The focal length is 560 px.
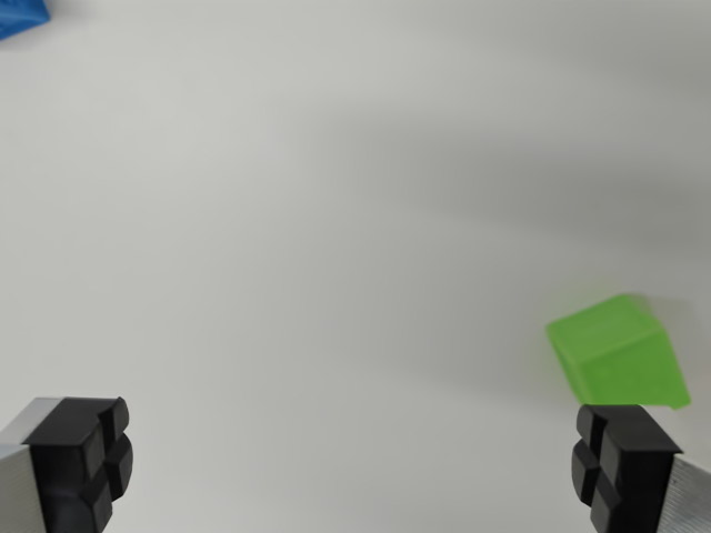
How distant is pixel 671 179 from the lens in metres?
0.335

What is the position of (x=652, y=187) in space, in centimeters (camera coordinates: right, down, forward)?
(17.2, -4.8, 33.7)

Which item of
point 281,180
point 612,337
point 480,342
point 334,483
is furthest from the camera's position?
point 334,483

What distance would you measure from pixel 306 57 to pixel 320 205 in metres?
0.086

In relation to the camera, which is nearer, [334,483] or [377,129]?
[377,129]

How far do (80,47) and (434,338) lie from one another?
0.901ft

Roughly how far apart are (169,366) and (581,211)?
0.284m

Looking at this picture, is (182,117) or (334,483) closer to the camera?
(182,117)

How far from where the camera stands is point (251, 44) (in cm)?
32.1

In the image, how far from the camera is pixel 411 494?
15.91 inches

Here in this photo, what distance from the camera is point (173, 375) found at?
38.3 centimetres

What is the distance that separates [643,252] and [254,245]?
0.241 m

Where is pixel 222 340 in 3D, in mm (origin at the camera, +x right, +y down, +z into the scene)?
(-94, 48, 374)

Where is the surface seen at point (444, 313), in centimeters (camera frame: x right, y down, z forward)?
(5.2, 2.9, 36.4)

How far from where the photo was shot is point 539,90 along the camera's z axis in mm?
323

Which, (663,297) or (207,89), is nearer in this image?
(207,89)

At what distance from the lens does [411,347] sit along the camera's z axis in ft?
1.218

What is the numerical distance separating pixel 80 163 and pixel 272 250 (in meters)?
0.126

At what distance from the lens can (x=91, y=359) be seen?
381 mm

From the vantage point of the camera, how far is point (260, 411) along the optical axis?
0.388 metres

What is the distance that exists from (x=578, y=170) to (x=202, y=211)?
229 millimetres

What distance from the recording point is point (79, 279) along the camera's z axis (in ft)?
1.197

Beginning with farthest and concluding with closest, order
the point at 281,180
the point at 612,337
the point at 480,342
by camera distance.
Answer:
the point at 480,342, the point at 281,180, the point at 612,337
